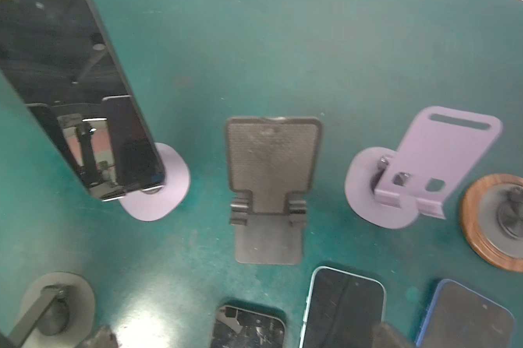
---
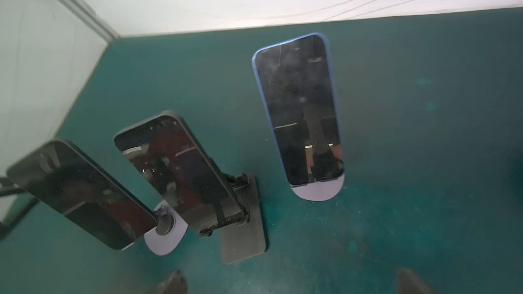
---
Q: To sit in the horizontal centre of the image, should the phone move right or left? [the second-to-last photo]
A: right
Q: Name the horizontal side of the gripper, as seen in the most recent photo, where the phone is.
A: left
